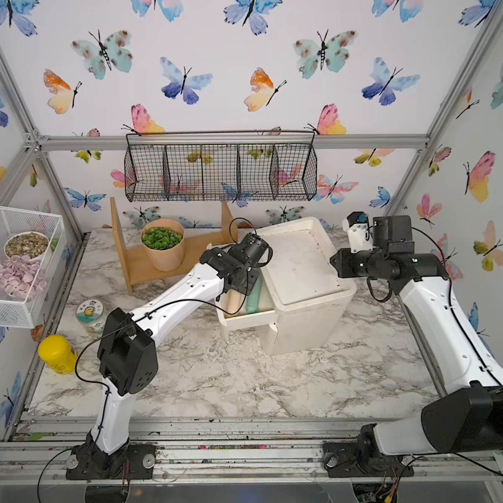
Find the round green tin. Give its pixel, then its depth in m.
(89, 310), 0.924 m
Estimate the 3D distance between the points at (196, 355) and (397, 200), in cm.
87.2
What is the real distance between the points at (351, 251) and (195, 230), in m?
0.68
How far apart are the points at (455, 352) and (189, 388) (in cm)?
62.4
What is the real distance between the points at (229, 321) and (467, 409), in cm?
45.7
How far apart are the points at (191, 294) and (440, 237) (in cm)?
81.1
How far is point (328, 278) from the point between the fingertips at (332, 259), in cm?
5.4
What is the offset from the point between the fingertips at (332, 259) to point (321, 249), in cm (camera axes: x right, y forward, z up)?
-1.0, 4.8, 2.8
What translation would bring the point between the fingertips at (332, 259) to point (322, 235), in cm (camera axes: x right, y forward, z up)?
-1.0, 4.3, 6.4
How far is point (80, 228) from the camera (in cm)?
123.4
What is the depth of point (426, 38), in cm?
77.1
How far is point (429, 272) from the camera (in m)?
0.53
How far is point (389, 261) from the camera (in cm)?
57.0
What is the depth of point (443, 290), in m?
0.51
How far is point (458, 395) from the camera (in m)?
0.41
